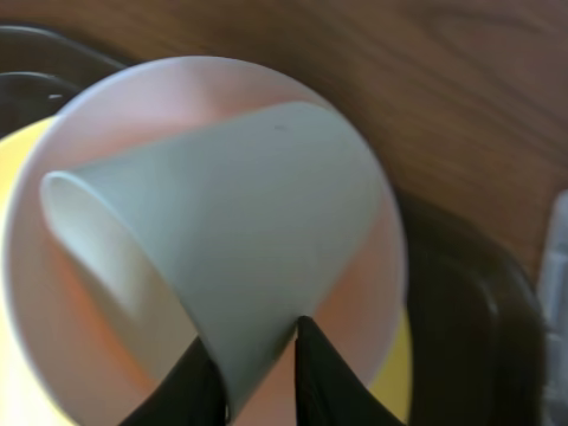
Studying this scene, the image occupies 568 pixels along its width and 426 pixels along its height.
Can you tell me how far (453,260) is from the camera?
0.208 metres

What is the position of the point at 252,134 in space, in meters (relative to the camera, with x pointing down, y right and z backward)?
(-0.021, -0.009, -0.104)

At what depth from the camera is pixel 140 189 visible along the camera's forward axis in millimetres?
79

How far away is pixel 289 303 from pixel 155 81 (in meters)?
0.078

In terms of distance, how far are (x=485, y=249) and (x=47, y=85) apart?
22.9cm

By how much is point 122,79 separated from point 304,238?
71 millimetres

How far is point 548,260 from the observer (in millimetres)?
233

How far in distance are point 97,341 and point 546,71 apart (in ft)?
1.039

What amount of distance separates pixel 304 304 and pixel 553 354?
18.9 cm

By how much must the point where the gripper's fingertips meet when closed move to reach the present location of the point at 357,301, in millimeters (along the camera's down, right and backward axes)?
(-4, 33, -41)

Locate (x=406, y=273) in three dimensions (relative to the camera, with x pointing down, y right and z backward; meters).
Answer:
(0.030, 0.060, -0.196)

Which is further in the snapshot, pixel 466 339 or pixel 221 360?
pixel 466 339

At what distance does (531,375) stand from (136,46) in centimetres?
25.3

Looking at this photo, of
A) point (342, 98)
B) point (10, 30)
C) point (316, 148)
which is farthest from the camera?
point (342, 98)

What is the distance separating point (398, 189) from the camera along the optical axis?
208 mm

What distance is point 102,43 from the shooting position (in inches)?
6.46

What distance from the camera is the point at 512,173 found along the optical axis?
0.794 feet

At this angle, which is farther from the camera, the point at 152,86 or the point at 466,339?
the point at 466,339

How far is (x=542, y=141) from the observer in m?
0.259

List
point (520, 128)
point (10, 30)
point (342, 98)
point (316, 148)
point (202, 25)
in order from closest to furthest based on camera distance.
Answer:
1. point (316, 148)
2. point (10, 30)
3. point (202, 25)
4. point (342, 98)
5. point (520, 128)

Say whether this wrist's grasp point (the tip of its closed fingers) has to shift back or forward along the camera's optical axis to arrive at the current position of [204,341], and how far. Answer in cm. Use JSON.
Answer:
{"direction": "back", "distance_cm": 2.2}

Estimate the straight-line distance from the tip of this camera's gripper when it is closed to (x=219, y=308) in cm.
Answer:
2.5

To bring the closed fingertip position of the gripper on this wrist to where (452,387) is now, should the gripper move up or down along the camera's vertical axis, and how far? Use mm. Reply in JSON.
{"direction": "down", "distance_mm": 50}

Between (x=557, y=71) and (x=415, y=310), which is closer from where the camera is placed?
(x=415, y=310)

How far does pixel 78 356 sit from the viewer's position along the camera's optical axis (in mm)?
104

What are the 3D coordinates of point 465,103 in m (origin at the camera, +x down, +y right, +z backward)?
(-0.066, 0.109, -0.240)

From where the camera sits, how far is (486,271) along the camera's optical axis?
0.214 meters
